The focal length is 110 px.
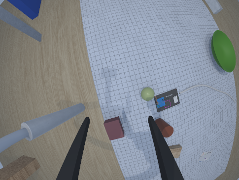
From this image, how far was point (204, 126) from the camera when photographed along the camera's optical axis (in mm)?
311

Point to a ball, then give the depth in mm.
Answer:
(147,94), 276 mm

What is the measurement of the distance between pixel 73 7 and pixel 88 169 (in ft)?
6.987

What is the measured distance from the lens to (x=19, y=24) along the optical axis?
0.589 m

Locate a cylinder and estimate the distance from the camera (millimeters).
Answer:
(165, 127), 241 millimeters

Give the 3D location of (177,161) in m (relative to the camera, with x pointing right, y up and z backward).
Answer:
(0.235, -0.295, -0.318)

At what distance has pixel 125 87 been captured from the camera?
0.317 meters

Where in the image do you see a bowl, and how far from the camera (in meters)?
[223, 51], 0.293 meters

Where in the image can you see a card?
(166, 99)

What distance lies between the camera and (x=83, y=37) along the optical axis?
1009mm

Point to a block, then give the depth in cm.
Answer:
[114,128], 28.5 cm

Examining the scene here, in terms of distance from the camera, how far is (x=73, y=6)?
39.42 inches

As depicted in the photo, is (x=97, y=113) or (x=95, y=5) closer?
(x=95, y=5)

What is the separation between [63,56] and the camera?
1.021 meters

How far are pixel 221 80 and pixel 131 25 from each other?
451 mm

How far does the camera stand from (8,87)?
3.502ft

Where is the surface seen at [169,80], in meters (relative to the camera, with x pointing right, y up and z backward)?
(0.160, 0.028, -0.312)

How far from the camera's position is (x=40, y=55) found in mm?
1031

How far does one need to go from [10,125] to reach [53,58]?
5.220 ft

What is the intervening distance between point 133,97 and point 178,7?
0.425 m
